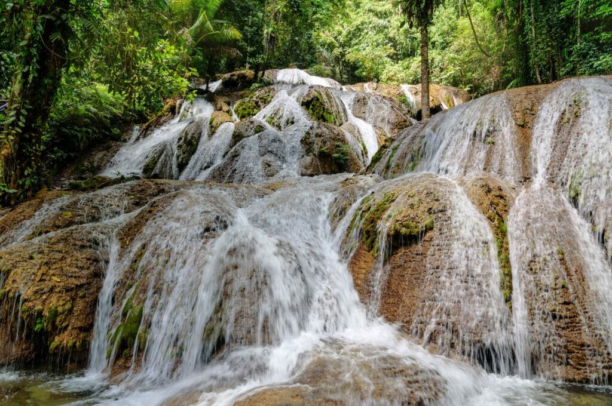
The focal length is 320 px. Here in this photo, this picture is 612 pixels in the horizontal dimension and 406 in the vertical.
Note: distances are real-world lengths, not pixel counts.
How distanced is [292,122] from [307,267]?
8.01 meters

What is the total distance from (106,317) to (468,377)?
13.4 ft

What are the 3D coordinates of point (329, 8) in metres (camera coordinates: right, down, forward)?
(0.86, -7.25, 11.84)

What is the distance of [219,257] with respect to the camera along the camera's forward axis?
418 centimetres

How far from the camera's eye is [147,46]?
233 inches

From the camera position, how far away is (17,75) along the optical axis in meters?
5.54

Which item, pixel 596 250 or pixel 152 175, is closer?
pixel 596 250

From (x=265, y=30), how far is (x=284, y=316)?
48.3 feet

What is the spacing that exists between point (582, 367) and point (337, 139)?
7883mm

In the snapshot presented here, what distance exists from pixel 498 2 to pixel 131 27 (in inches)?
588

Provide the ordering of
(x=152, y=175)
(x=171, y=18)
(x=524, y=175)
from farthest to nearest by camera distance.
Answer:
1. (x=152, y=175)
2. (x=171, y=18)
3. (x=524, y=175)

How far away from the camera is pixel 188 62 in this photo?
53.5 ft

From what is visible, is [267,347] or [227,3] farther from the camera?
[227,3]

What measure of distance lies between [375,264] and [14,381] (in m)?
4.09

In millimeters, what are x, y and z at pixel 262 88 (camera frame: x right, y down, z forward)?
(-1983, -5194, 14383)

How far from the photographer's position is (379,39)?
78.6 feet

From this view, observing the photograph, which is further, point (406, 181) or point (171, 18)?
point (171, 18)

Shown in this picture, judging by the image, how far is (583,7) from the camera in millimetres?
10094

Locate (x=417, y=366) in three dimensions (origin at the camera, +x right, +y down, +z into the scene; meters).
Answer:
(1.01, 1.48, 2.88)

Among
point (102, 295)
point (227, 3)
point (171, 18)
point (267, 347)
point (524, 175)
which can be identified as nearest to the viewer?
point (267, 347)

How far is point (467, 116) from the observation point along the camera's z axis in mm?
6191

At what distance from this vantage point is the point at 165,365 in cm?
333

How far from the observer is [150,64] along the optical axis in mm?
7398
